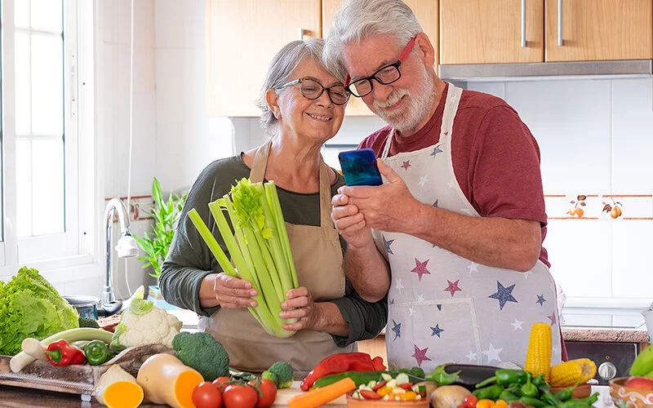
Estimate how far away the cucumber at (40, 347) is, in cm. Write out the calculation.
Opposite edges: (9, 368), (113, 333)
Physical size ~ 24.2 cm
Size in the image = sqrt((113 - 9)**2 + (368 - 333)**2) = 110 px
Focal length ~ 830 px
Distance from the camera = focal length * physical size / size in the image = 830 * 24.2 / 110 = 182.6 cm
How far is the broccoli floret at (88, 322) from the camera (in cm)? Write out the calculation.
Opposite edges: (78, 322), (98, 323)
Physical size ~ 4.9 cm
Size in the image = sqrt((98 - 78)**2 + (323 - 322)**2) = 20 px
Distance from the camera = focal length * physical size / size in the image = 830 * 4.9 / 20 = 203.4 cm
